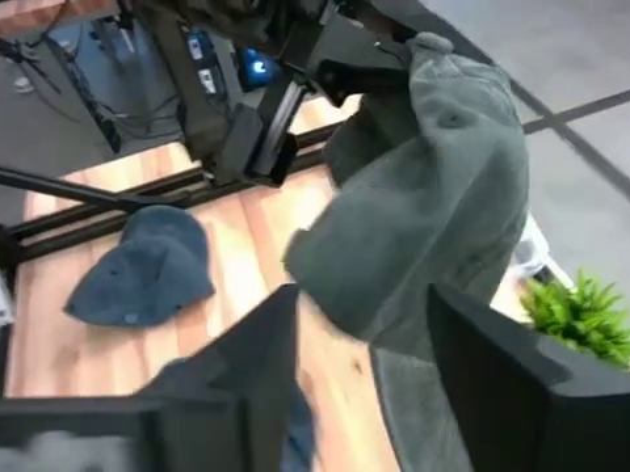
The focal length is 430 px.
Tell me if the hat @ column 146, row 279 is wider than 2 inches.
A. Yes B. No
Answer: A
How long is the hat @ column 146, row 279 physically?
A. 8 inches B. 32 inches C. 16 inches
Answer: A
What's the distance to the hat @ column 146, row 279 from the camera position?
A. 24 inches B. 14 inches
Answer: A
